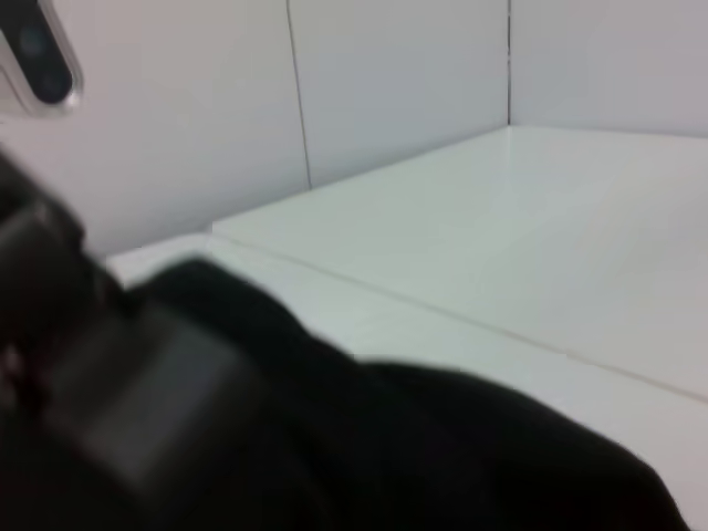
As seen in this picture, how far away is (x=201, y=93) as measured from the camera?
2.535ft

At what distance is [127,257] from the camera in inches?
27.03

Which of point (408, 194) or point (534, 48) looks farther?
point (534, 48)

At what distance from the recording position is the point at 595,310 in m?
0.476

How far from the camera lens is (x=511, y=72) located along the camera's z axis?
1.082m

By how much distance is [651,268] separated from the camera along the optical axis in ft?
1.746

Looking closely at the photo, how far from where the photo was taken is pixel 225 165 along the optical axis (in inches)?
31.95

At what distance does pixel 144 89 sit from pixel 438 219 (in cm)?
34.9

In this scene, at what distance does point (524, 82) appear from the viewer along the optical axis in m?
1.072

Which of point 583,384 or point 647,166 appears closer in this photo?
point 583,384

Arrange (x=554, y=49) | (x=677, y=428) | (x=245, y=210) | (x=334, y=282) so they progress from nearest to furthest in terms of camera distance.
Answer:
(x=677, y=428)
(x=334, y=282)
(x=245, y=210)
(x=554, y=49)

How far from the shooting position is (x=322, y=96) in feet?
2.868

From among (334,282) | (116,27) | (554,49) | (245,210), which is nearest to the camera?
(334,282)

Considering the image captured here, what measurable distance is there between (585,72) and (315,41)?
0.414 metres

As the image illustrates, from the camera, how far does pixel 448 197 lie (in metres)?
0.777

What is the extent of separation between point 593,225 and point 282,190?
0.401 m

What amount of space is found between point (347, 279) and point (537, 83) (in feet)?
2.082

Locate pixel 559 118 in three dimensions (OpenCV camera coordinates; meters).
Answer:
(0.308, -0.230, 1.049)

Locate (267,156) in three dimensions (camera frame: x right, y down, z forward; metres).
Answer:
(-0.118, -0.139, 0.844)

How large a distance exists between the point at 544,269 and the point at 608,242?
0.265 ft

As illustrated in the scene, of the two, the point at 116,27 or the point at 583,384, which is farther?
the point at 116,27

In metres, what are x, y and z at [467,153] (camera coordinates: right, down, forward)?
(0.155, -0.165, 0.976)
